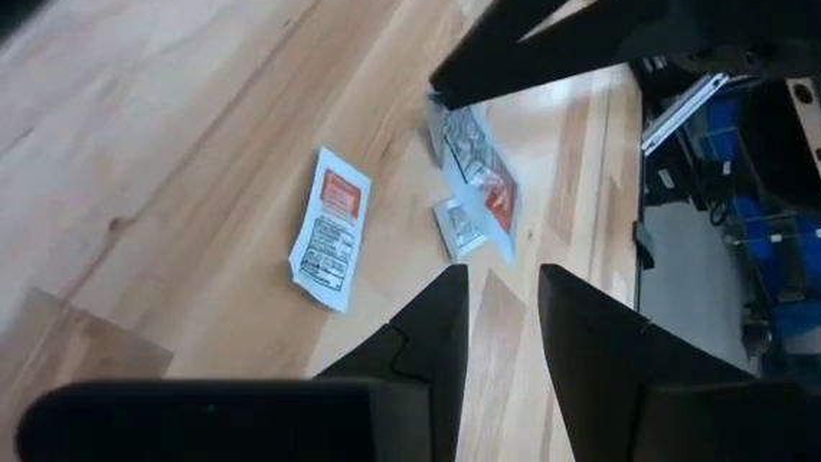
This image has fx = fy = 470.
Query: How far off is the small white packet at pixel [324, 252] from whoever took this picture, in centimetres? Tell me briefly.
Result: The depth of the small white packet at pixel [324, 252] is 18.9 centimetres.
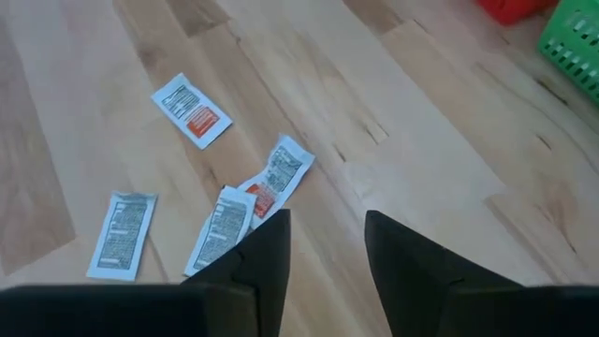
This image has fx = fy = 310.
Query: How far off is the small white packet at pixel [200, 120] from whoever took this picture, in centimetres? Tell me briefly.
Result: The depth of the small white packet at pixel [200, 120] is 22.6 centimetres.
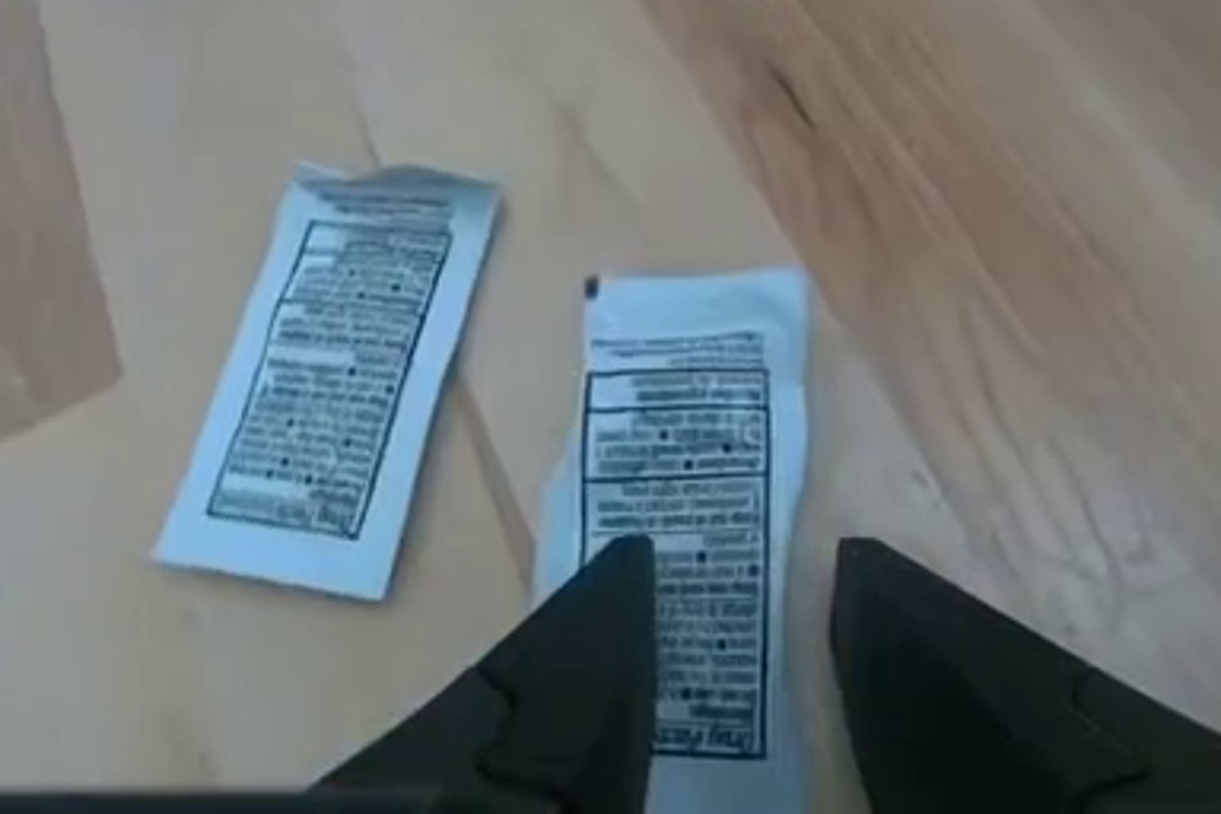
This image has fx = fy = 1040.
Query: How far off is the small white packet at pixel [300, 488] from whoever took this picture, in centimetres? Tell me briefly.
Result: The depth of the small white packet at pixel [300, 488] is 9.7 centimetres.
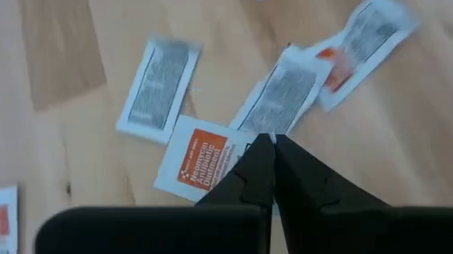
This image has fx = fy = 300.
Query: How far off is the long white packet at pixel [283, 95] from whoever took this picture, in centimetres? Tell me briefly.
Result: The depth of the long white packet at pixel [283, 95] is 15.0 centimetres.
